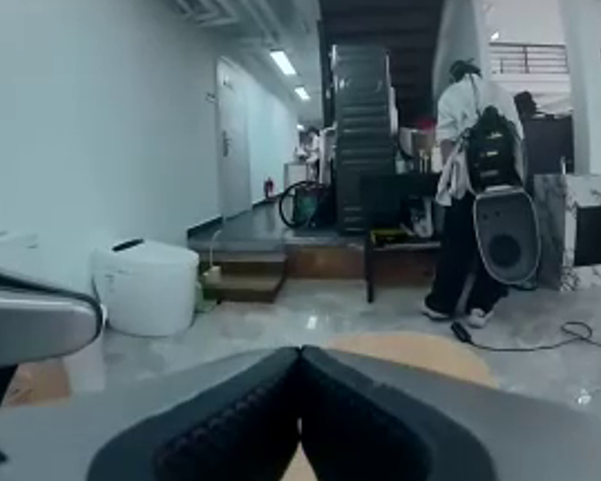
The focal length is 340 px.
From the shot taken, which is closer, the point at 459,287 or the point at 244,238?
the point at 459,287

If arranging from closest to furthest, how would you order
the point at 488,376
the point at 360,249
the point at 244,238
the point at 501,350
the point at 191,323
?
the point at 488,376
the point at 501,350
the point at 191,323
the point at 360,249
the point at 244,238

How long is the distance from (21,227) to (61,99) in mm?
717

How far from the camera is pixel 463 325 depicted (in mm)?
1731

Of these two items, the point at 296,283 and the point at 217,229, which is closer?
the point at 296,283

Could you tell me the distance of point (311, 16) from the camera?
3080mm

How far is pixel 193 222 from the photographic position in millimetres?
3088

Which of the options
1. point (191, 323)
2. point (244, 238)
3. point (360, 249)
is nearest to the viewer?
point (191, 323)

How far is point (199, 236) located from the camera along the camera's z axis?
311.2 centimetres

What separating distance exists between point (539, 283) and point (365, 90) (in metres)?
1.979

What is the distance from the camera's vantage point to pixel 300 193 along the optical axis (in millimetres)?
3314

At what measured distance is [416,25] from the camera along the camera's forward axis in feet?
9.254

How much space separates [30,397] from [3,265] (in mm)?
716

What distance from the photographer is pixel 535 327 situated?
5.221 ft

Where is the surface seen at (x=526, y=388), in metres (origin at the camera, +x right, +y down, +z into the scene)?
(0.887, 0.614, 1.173)

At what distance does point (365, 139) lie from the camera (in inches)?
102.43

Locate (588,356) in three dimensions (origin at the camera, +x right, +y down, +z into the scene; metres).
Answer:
(1.299, 0.575, 1.251)

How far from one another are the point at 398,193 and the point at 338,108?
3.394 ft

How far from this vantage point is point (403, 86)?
11.788 feet

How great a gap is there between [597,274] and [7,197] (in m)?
3.447

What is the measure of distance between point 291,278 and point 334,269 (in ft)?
1.132

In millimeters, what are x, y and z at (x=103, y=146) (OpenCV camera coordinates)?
(-1236, -557, 1872)

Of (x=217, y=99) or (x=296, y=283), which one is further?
(x=217, y=99)
